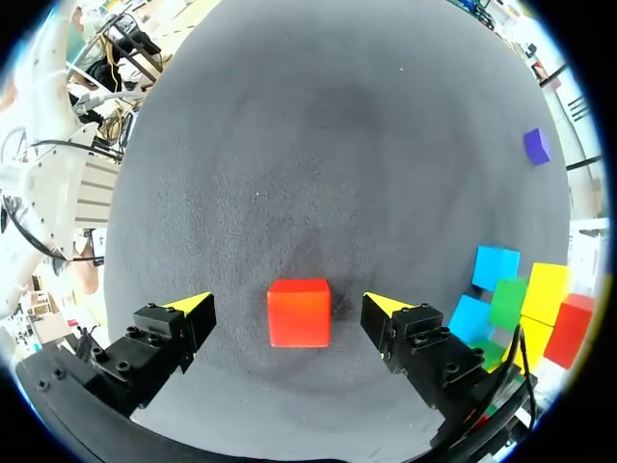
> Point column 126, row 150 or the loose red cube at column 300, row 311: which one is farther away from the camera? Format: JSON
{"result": "point column 126, row 150"}
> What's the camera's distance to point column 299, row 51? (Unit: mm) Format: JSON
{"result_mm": 124}
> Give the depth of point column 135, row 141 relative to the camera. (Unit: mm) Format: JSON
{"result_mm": 135}
